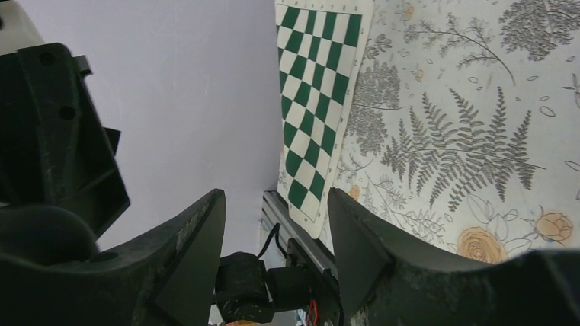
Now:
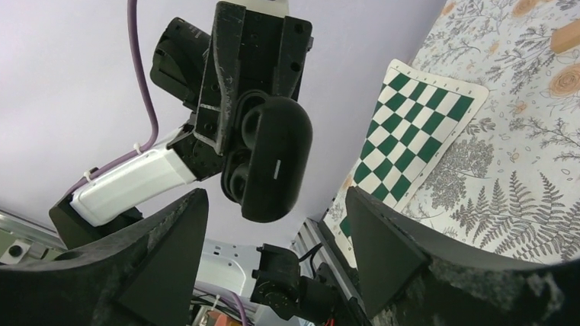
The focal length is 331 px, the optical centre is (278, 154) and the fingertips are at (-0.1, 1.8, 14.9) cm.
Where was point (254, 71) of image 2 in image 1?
[25, 136]
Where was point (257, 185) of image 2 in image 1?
out of view
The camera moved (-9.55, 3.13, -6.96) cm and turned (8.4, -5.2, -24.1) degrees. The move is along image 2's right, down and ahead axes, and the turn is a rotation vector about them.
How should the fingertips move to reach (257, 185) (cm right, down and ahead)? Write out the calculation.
Same point in image 1: out of view, so can't triangulate
Depth by eye ≈ 16.2 cm
Right of the camera = (x − centre x) × depth / focal length = (257 − 278) × 16.2 / 331 = -1.0 cm
Down from the camera = (y − centre y) × depth / focal length = (185 − 154) × 16.2 / 331 = 1.5 cm
Offset = (right, down, depth) − fingertips = (-1.0, 1.5, 16.2) − (-0.1, 1.8, 14.9) = (-0.9, -0.3, 1.3) cm
Between the fingers? maybe
